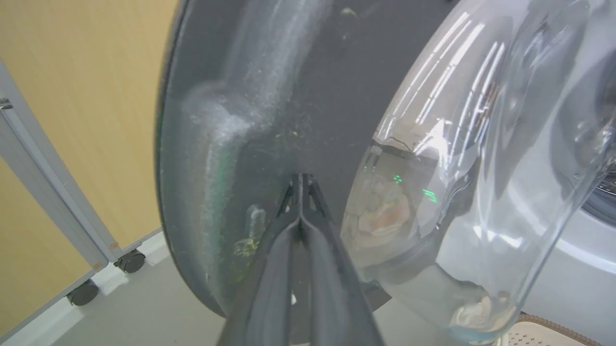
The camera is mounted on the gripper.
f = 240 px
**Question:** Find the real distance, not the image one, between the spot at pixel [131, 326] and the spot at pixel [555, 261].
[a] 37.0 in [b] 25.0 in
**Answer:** [a] 37.0 in

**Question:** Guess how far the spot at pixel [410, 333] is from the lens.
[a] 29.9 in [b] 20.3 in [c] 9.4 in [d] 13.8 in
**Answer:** [b] 20.3 in

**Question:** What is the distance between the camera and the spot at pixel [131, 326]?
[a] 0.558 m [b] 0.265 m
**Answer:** [a] 0.558 m

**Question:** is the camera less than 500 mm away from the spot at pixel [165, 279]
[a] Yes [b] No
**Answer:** [b] No

